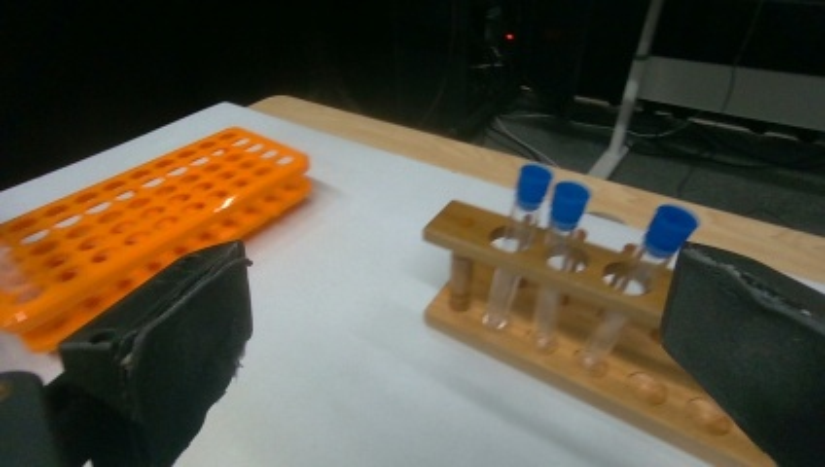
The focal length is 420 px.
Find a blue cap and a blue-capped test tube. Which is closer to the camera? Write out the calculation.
Blue cap: at (674, 222), depth ≈ 17.2 cm
Blue-capped test tube: at (534, 176), depth ≈ 20.3 cm
Compare the depths: 17.2 < 20.3
Answer: blue cap
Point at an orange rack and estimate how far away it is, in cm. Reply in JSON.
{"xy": [84, 248], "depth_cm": 30.2}
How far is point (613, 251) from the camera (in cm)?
21.5
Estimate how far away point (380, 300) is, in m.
0.311
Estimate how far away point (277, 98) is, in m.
0.687
